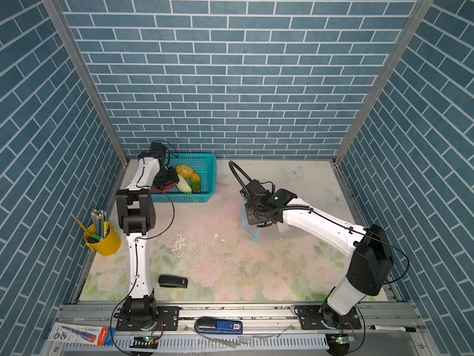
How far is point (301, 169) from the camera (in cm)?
120.4
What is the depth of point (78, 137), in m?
0.869
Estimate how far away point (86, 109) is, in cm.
93.4
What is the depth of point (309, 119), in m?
1.070
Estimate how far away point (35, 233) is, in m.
0.677
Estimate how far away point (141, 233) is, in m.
0.647
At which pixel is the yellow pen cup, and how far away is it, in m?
(110, 245), 0.824 m
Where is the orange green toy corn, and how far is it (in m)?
(195, 181), 1.083 m
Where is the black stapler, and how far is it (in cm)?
(165, 281), 79.9 cm
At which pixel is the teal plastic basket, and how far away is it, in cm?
(205, 165), 114.4 cm
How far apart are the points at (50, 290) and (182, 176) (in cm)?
64.2
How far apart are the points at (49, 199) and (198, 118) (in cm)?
66.6
